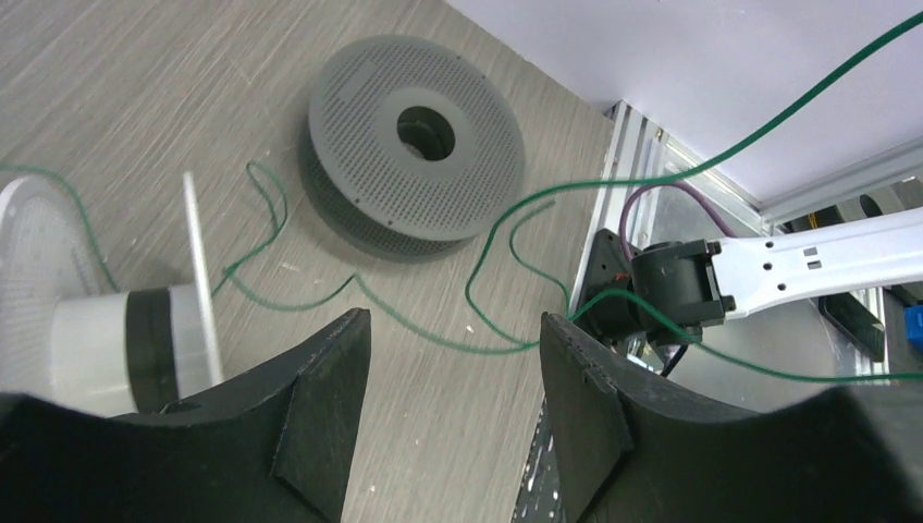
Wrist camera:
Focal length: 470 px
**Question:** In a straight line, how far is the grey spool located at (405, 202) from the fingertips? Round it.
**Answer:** Something like 24 cm.

